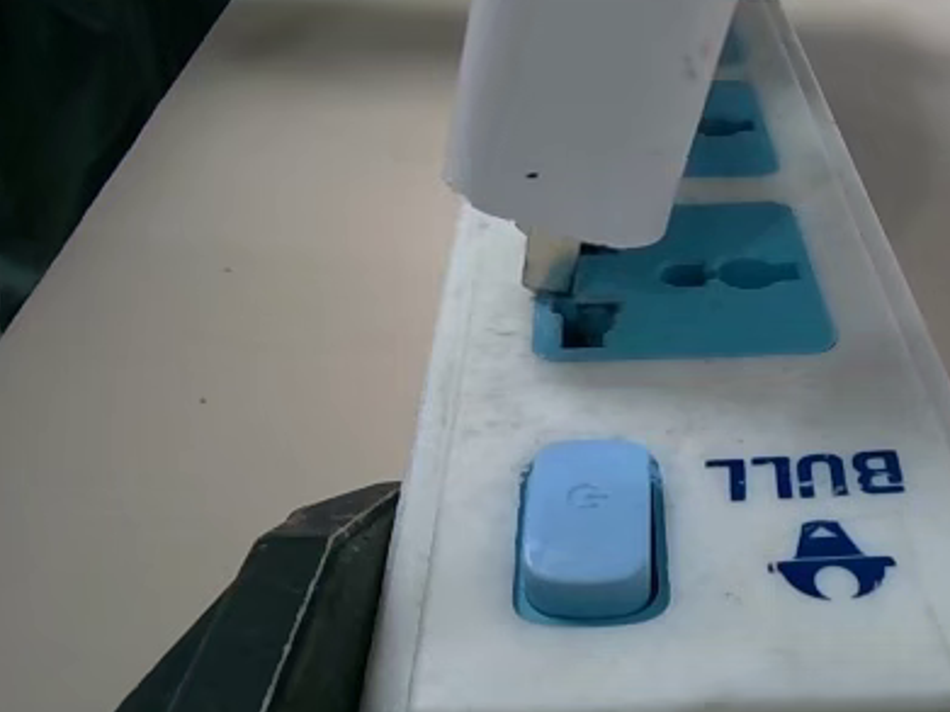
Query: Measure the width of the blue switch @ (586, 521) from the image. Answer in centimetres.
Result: 1.0 centimetres
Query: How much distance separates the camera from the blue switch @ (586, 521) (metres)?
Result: Approximately 0.075 metres.
